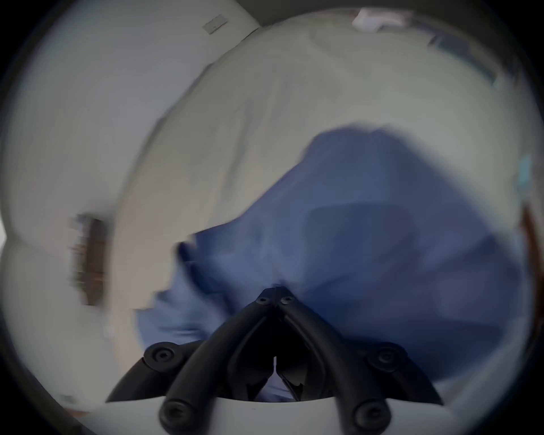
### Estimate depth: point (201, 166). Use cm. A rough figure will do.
21 cm

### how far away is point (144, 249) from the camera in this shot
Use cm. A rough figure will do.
19 cm

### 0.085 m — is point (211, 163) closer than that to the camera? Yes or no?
No

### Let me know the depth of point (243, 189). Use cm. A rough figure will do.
18 cm

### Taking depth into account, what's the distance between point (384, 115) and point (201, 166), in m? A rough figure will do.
0.27 m

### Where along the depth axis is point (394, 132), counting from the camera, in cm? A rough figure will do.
15 cm

